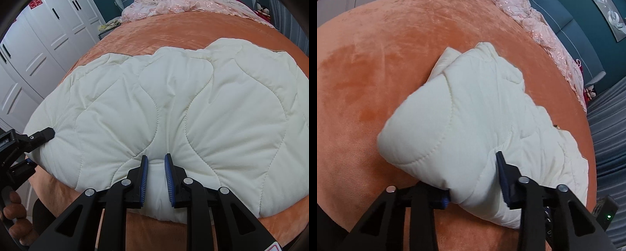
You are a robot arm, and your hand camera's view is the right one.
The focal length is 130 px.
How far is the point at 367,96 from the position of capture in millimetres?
126

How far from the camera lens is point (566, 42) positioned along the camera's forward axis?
1.081 m

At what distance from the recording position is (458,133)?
8.6cm

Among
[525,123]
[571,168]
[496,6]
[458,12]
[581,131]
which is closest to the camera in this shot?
[525,123]

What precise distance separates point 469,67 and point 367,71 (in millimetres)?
146

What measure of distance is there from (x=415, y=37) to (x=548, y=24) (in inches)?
58.85

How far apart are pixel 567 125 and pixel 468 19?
0.606 metres

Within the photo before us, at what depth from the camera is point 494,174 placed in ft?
0.346

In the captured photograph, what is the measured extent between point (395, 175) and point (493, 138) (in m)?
0.113

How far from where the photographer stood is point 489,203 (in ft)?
0.340

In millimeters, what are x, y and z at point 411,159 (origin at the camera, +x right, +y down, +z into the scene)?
(-34, 19, 68)

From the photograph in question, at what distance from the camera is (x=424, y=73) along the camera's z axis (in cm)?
19.2

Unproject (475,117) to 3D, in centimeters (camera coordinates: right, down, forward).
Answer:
(0.3, -0.7, 10.5)

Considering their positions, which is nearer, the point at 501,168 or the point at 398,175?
the point at 501,168

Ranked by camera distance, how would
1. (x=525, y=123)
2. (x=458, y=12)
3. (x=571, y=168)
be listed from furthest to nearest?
1. (x=458, y=12)
2. (x=571, y=168)
3. (x=525, y=123)

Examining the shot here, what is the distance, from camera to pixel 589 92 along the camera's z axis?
4.868 ft

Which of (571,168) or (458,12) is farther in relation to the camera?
(458,12)

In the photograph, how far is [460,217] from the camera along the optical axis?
14.2 cm

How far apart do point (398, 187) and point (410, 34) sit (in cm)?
26.4

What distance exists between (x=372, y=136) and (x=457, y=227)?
0.149 metres

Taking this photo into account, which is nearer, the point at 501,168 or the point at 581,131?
the point at 501,168

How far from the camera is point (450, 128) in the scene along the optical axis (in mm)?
83

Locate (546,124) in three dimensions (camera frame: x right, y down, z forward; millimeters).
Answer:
(161, -1, 255)
